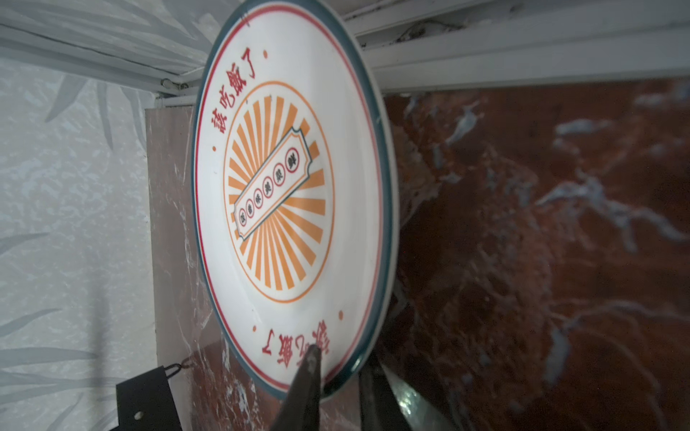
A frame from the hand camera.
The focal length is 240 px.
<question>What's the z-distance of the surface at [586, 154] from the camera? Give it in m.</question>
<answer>0.054</answer>
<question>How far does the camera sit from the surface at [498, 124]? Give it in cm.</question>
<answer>6.5</answer>
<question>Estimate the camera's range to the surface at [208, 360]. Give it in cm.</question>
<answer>26.1</answer>
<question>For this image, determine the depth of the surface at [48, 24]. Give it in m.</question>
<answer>0.268</answer>
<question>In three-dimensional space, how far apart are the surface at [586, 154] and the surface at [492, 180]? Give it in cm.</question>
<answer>1.8</answer>
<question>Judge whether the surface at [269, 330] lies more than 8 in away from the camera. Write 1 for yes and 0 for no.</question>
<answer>0</answer>
